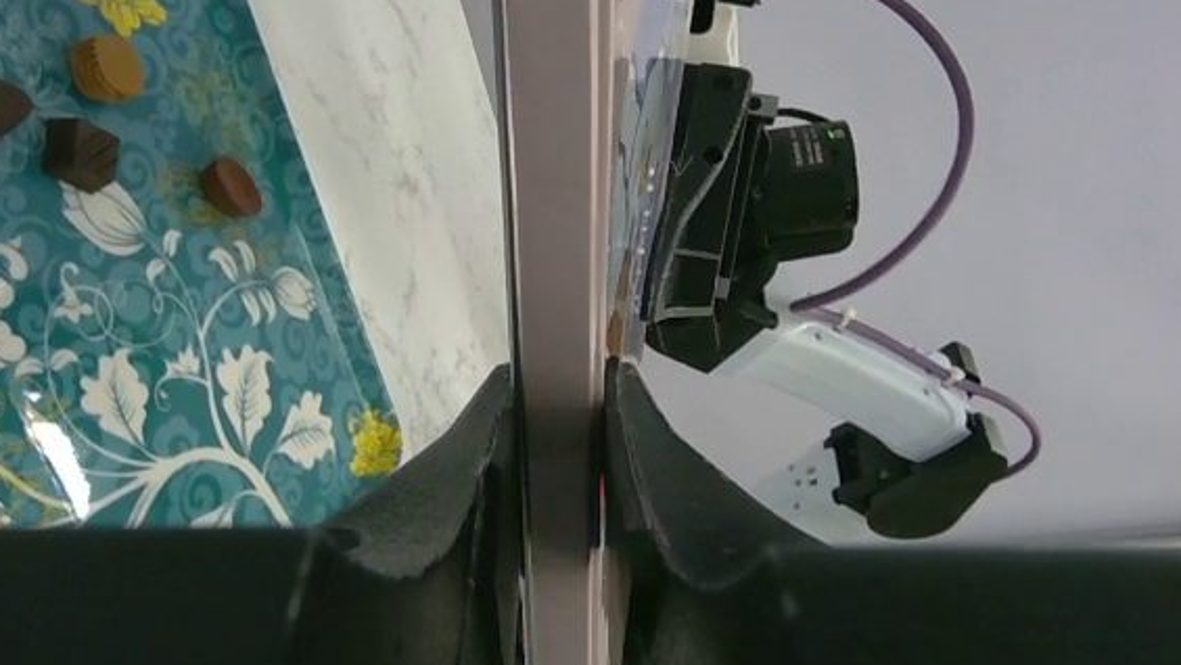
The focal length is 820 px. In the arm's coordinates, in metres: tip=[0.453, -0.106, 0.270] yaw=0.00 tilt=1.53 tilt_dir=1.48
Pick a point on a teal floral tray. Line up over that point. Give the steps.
Teal floral tray: at (134, 356)
Going straight down, the gripper lands: left of the picture
Gap right in the picture ≈ 0.108 m
Gap up in the picture ≈ 0.108 m
Picture right, in the arm's axes = (cos(yaw), sin(yaw)) = (cos(0.00), sin(0.00)) = (1.000, 0.000)
Picture up, in the arm's axes = (-sin(yaw), cos(yaw)) = (0.000, 1.000)
Move = gap right × picture right + gap up × picture up = 0.108 × (1.000, 0.000) + 0.108 × (0.000, 1.000) = (0.108, 0.108) m
Goal = tip + move = (0.453, -0.106) + (0.108, 0.108) = (0.561, 0.002) m
Length of the move = √(0.108² + 0.108²) = 0.153 m
Lined up to begin with (within 0.02 m)? 0.153 ≥ 0.02, so no
